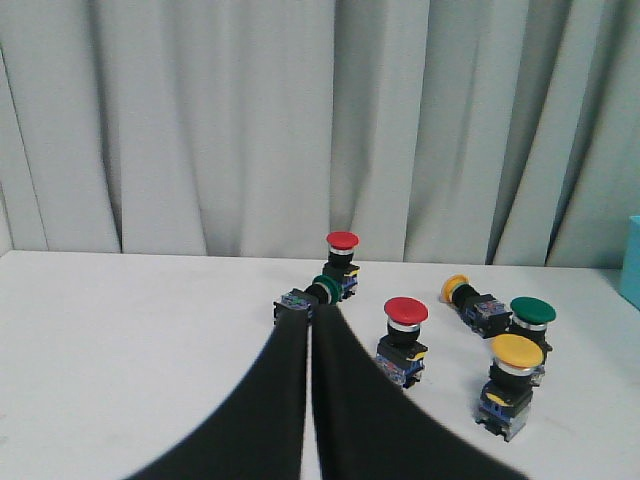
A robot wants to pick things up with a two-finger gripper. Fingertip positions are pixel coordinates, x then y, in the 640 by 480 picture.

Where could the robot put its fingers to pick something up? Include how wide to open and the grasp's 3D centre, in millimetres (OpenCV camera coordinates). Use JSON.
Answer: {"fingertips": [[472, 367], [551, 393]], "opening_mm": 59, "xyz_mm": [150, 128, 389]}

